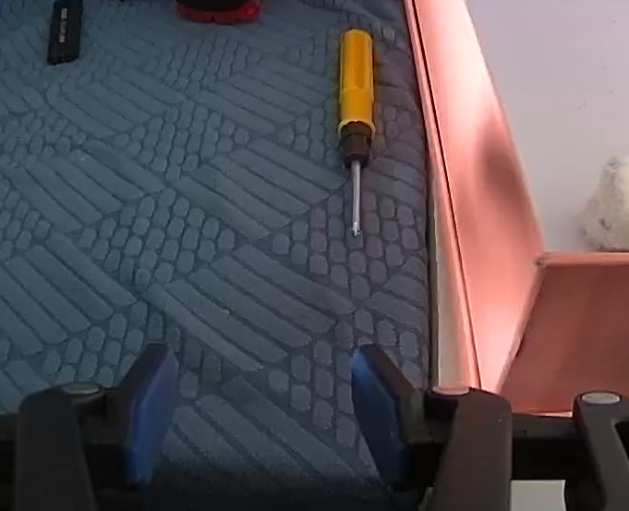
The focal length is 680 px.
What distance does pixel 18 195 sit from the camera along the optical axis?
0.36m

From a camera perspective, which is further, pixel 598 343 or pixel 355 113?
pixel 355 113

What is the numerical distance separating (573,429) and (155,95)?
373 mm

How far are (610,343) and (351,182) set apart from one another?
7.24 inches

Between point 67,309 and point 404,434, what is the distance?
10.03 inches

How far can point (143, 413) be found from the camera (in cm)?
9.6

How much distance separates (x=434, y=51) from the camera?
1.121ft

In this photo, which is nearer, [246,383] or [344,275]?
[246,383]

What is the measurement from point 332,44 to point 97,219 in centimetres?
19.7

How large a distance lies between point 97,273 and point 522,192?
0.708 feet

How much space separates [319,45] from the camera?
0.44m

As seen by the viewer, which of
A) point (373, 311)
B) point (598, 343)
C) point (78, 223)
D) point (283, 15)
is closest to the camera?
point (598, 343)

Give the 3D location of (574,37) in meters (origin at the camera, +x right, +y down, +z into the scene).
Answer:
(0.182, -0.146, 0.431)

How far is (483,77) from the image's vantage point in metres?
0.22

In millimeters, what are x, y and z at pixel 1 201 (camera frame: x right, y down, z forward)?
(-177, -28, 358)

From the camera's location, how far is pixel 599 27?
1.437 ft

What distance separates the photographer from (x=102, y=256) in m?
0.33

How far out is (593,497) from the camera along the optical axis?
72 millimetres

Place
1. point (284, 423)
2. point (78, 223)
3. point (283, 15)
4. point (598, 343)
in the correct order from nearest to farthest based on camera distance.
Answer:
point (598, 343)
point (284, 423)
point (78, 223)
point (283, 15)

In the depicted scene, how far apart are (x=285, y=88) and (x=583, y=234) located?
197 mm

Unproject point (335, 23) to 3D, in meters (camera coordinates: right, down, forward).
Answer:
(0.016, -0.159, 0.452)

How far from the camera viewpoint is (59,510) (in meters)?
0.06
